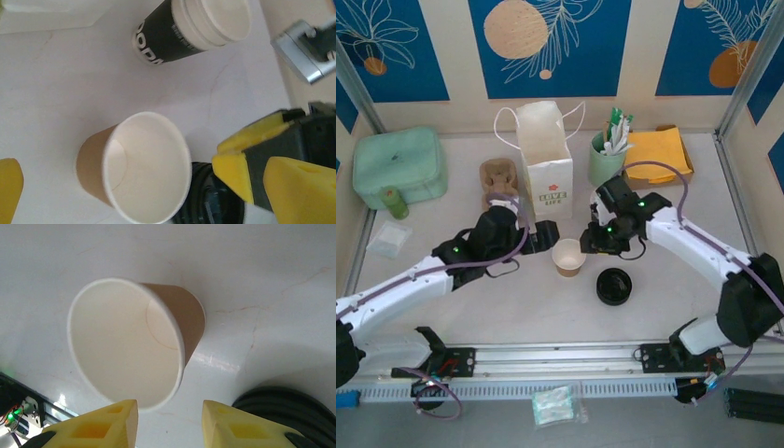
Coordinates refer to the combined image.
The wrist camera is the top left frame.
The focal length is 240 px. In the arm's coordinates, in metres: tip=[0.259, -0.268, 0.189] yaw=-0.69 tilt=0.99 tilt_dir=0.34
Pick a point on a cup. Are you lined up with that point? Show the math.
Cup: at (139, 172)
Going straight down, the gripper lands at: (28, 169)
Offset right in the image ≈ 0.108 m
Offset up in the image ≈ -0.003 m
Image right, in the arm's axes = (cos(yaw), sin(yaw)) = (cos(-0.69), sin(-0.69)) = (0.771, -0.637)
Image up, in the arm's axes = (-sin(yaw), cos(yaw)) = (0.637, 0.771)
Move = offset right × image right + offset up × image up = 0.108 × (0.771, -0.637) + (-0.003) × (0.637, 0.771) = (0.081, -0.071) m
Goal = tip + move = (0.259, -0.268) + (0.081, -0.071) = (0.340, -0.339) m
Length of the move = √(0.081² + (-0.071)²) = 0.108 m
Lined up (within 0.02 m)? 0.108 ≥ 0.02, so no
